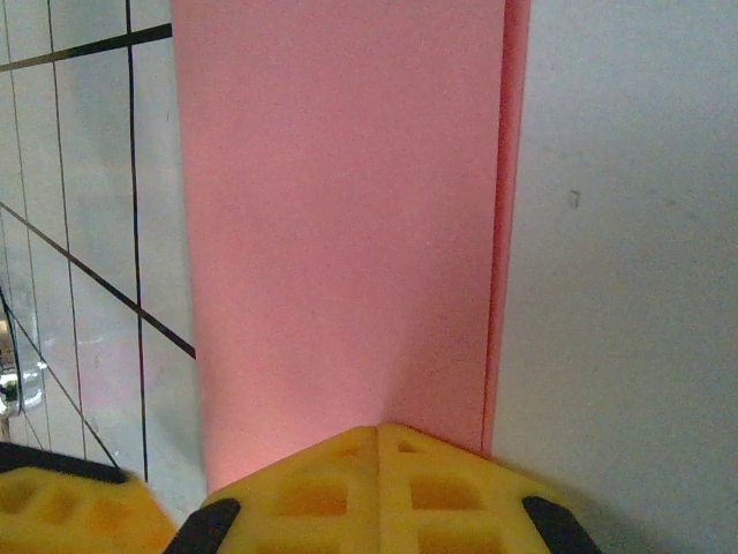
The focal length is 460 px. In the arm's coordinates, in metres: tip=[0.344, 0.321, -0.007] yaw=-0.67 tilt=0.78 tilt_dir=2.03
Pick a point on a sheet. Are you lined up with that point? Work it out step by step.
Sheet: at (346, 231)
Where the gripper would land if lowered vertically: (378, 450)
Gap right in the image ≈ -0.001 m
Gap up in the image ≈ 0.044 m
Image right, in the arm's axes = (cos(yaw), sin(yaw)) = (cos(-0.67), sin(-0.67)) = (0.784, -0.621)
Image up, in the arm's axes = (-sin(yaw), cos(yaw)) = (0.621, 0.784)
Move = gap right · image right + gap up · image up = -0.001 · (0.784, -0.621) + 0.044 · (0.621, 0.784) = (0.027, 0.035) m
Target = tip + move = (0.344, 0.321) + (0.027, 0.035) = (0.371, 0.356) m
Length of the move = √(0.027² + 0.035²) = 0.044 m
Lined up (within 0.02 m)? 0.044 ≥ 0.02, so no
